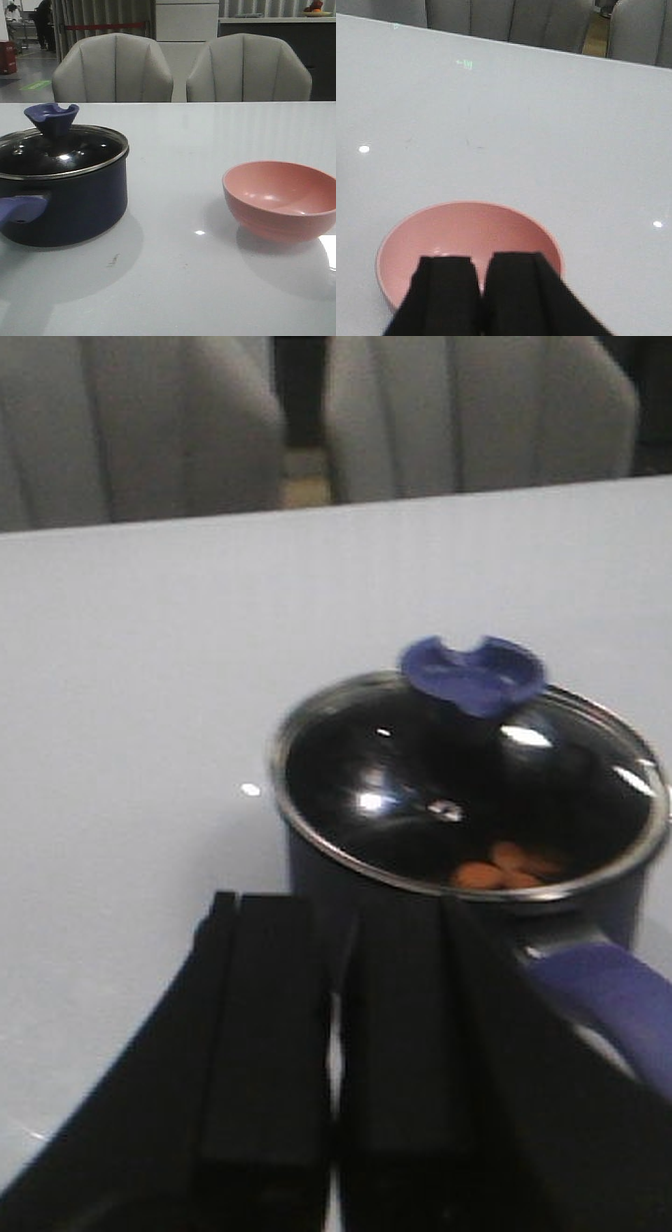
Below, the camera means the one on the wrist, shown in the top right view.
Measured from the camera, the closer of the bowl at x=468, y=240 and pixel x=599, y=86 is the bowl at x=468, y=240.
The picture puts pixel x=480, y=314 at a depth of 0.09 metres.
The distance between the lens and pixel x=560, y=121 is 0.67 metres.
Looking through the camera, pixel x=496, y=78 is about 0.78 metres away.
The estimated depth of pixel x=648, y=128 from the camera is 0.67 metres.
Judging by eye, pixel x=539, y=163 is 0.57 metres from the camera.
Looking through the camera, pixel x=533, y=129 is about 0.64 metres away.
